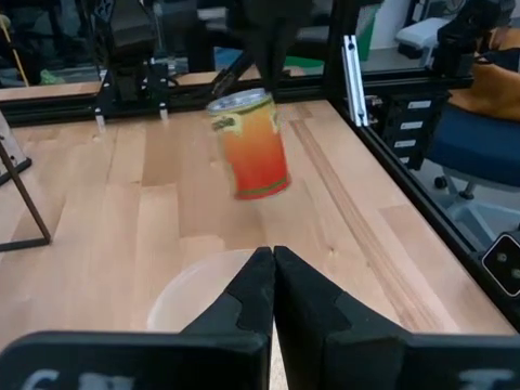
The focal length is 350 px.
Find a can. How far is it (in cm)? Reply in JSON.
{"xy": [242, 113], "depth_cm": 30.1}
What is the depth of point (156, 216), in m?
0.416
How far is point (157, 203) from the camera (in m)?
0.433
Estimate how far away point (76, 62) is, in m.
3.140
